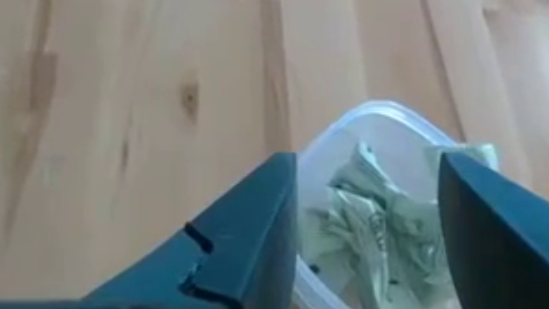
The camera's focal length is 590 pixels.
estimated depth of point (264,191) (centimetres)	9
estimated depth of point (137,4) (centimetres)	30
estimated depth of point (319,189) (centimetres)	25
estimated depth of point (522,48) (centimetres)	35
